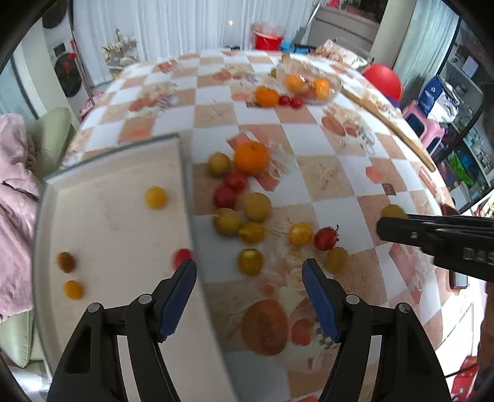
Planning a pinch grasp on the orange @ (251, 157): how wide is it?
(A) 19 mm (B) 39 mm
(B)
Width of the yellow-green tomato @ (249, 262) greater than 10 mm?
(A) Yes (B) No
(A)
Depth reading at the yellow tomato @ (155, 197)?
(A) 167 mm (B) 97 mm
(A)
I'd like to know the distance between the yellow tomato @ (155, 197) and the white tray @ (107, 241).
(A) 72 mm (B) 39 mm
(A)
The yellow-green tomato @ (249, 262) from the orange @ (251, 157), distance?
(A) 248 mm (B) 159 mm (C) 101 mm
(C)
